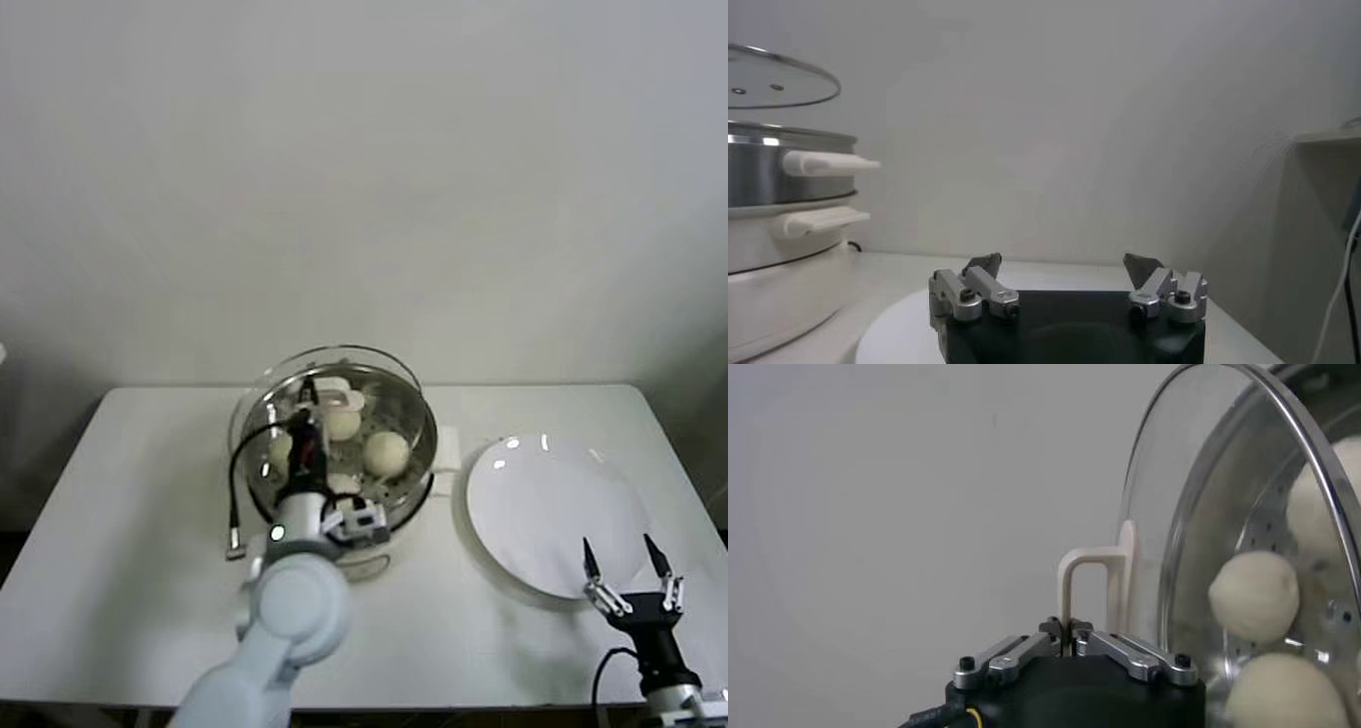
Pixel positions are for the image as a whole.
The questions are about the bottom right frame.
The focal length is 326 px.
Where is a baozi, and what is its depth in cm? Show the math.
Location: (1253, 596)
Edges: (1235, 635), (1276, 554)
Apparent size = √((1276 − 1235)² + (635 − 554)²) = 91 px
Real size ≈ 7.5 cm
Distance from the camera = focal length × real size ÷ apparent size = 326 × 7.5 ÷ 91 = 26.9 cm
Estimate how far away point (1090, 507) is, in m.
0.508
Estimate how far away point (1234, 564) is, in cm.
27.8
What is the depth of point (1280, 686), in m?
0.180
